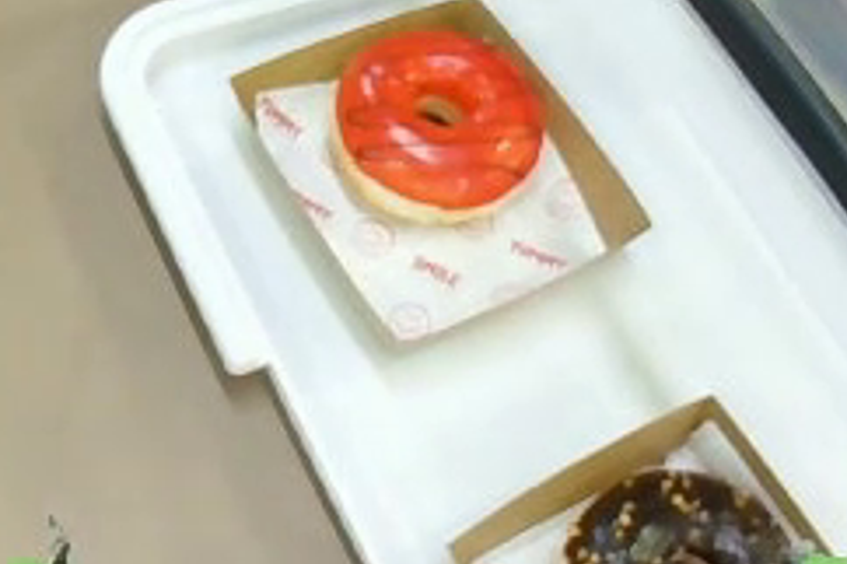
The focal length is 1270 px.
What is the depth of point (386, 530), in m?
0.45
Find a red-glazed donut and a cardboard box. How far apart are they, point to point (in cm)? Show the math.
Red-glazed donut: at (442, 127), depth: about 52.8 cm
Cardboard box: at (614, 208), depth: about 53.4 cm
Difference in the image plane: about 8.0 cm
Depth difference = 53.4 - 52.8 = 0.6 cm
Straight-line distance = sqrt(difference in the image plane^2 + depth difference^2) = sqrt(8.0^2 + 0.6^2) = 8.0 cm
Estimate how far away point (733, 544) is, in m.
0.45
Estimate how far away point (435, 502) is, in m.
0.47
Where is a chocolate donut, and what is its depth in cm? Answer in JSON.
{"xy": [673, 555], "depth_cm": 44.1}
